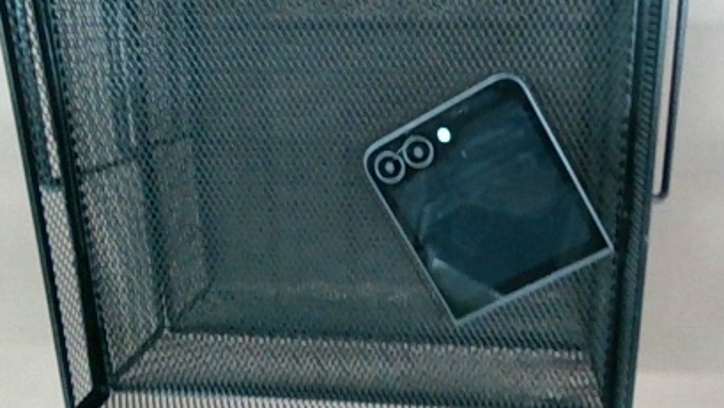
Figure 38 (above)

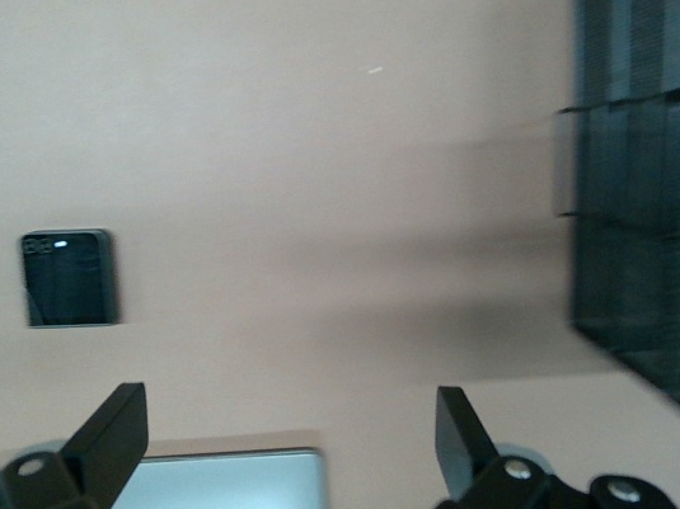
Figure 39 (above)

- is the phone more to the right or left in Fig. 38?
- Right.
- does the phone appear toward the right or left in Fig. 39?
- Left.
